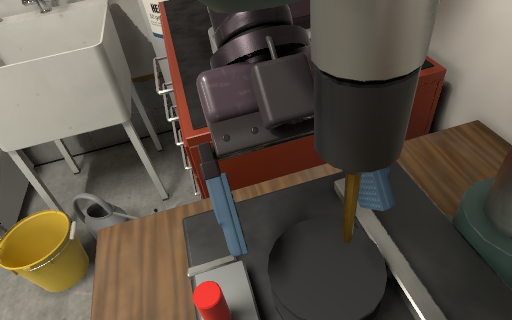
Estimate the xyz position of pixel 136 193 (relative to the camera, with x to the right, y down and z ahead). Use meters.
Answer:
(-0.646, 0.181, 1.855)

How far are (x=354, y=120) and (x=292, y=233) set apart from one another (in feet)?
0.483

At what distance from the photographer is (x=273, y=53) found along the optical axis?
199 millimetres

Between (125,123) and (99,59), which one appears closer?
(99,59)

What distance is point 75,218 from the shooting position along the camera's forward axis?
177.7 centimetres

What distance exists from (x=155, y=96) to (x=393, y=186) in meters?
1.922

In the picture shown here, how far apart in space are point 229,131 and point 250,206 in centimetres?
13.0

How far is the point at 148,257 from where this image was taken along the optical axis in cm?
48.8

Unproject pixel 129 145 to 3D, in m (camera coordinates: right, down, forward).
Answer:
(-0.801, -0.092, 2.174)

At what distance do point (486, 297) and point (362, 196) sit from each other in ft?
0.354

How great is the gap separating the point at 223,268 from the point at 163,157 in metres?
1.862

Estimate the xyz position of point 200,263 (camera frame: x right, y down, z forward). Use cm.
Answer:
(-4.6, 8.5, 28.3)

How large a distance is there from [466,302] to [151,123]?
75.51 inches

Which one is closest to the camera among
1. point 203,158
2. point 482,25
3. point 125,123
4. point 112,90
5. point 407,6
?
point 407,6

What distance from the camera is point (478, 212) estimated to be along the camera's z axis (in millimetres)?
270

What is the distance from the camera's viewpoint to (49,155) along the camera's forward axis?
211.1 centimetres

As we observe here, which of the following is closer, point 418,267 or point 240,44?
point 240,44

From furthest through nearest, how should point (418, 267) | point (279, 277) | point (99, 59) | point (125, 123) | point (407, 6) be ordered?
point (125, 123), point (99, 59), point (418, 267), point (279, 277), point (407, 6)

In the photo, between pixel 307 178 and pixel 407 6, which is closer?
pixel 407 6

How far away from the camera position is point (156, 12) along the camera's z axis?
1.291 m

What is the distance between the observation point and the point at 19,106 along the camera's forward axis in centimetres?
125.8

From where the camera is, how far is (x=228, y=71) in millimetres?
208

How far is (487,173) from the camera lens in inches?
20.67
